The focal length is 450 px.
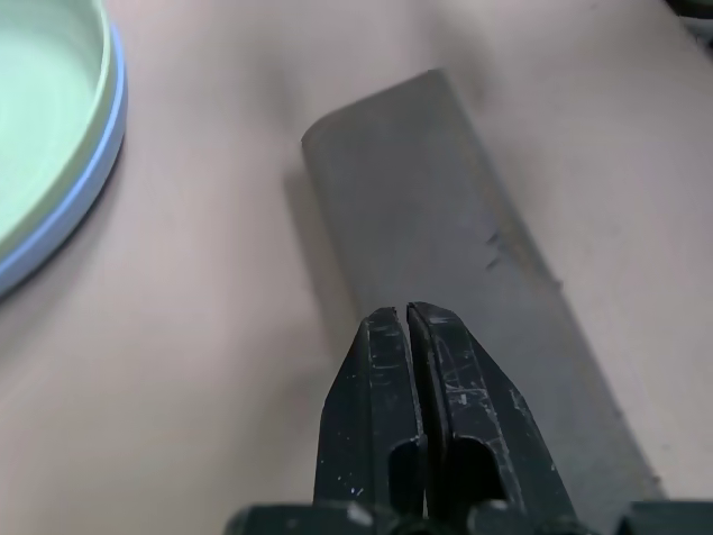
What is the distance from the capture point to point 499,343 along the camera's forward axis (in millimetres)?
119

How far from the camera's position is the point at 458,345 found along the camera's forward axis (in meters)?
0.076

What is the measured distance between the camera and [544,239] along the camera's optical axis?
15.5 centimetres

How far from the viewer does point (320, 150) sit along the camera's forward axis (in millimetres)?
153

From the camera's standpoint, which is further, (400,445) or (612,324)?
(612,324)

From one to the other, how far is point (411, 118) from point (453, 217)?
0.132 ft

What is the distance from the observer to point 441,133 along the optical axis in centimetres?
14.8

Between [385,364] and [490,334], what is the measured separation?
57 millimetres

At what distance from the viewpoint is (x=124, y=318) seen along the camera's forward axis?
0.505 ft

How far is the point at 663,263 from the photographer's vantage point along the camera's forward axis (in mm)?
150

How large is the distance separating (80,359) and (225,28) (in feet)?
0.492

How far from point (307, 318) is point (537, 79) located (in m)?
0.132

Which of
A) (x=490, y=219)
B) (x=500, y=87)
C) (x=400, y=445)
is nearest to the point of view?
(x=400, y=445)

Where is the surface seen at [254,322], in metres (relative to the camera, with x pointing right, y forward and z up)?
(-0.035, 0.151, -0.018)

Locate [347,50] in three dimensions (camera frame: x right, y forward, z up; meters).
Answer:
(-0.004, 0.188, 0.092)

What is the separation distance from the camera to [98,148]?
156 millimetres

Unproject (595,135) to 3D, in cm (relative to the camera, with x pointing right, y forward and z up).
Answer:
(9.1, 16.8, 5.0)

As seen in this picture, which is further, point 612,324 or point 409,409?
point 612,324

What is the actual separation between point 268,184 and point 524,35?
12.4 centimetres

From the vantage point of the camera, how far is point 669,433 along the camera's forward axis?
13.3cm

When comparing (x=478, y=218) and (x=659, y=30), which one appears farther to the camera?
(x=659, y=30)

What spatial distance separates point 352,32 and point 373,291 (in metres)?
0.126

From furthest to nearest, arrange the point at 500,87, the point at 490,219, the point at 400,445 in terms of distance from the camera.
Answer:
the point at 500,87
the point at 490,219
the point at 400,445
